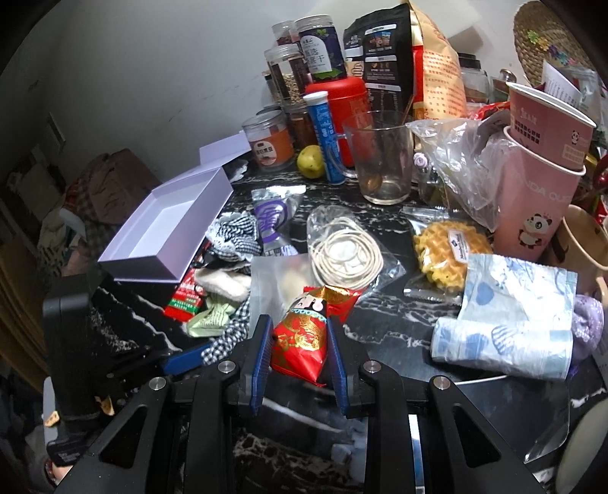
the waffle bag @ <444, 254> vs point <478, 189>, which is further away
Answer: the waffle bag @ <444, 254>
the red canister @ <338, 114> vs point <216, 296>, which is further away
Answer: the red canister @ <338, 114>
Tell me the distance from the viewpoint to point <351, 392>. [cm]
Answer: about 6.9 cm
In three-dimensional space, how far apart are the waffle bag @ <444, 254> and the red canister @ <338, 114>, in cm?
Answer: about 25.3 cm
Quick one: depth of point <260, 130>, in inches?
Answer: about 15.0 in
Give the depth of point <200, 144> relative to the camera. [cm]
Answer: about 73.8 cm
